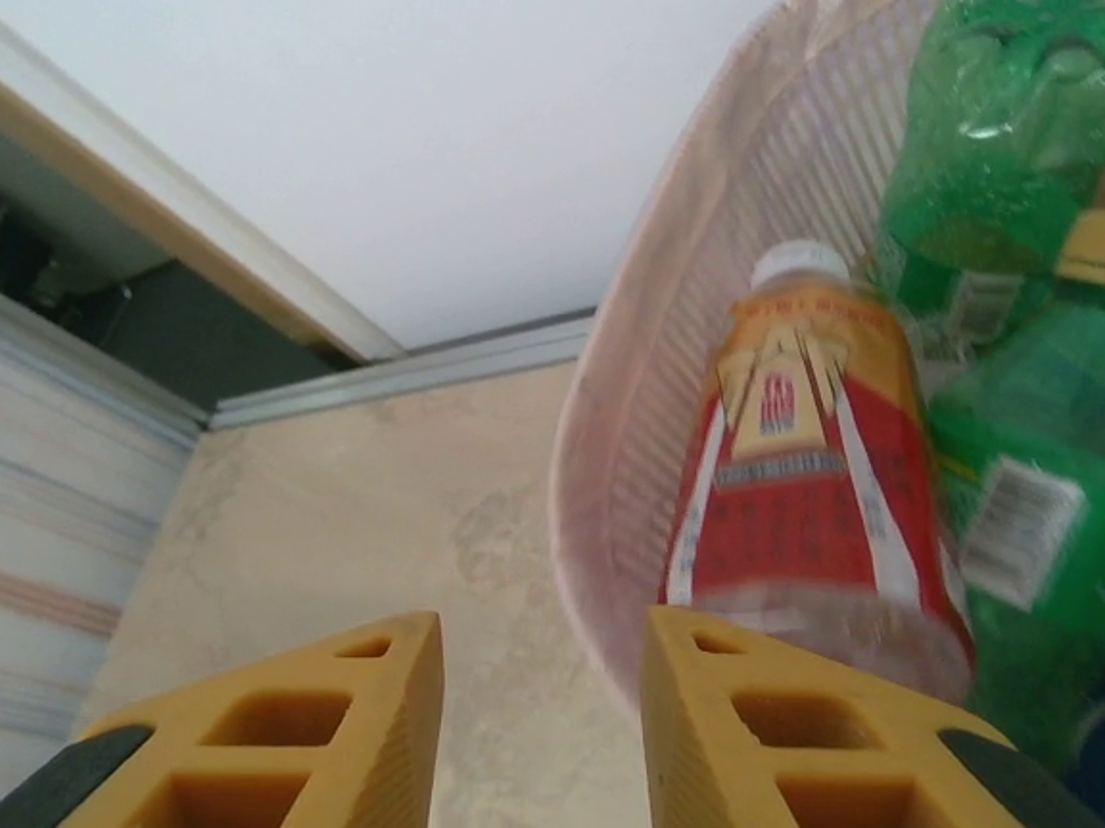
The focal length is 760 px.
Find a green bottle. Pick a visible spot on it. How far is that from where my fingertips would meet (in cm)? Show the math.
Where the fingertips would meet: pixel (544, 643), depth ≈ 9.4 cm
Green bottle: pixel (1034, 89), depth ≈ 19.5 cm
Forward = object depth - fingertip depth = 19.5 - 9.4 = 10.1 cm
Right of the fingertips ≈ 12.9 cm
Down from the fingertips ≈ -10.7 cm
Distance = sqrt(forward^2 + right^2 + down^2) = sqrt(10.1^2 + 12.9^2 + (-10.7)^2) = 19.6 cm
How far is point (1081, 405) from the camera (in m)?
0.17
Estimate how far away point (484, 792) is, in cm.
47.7
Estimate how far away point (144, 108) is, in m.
0.62
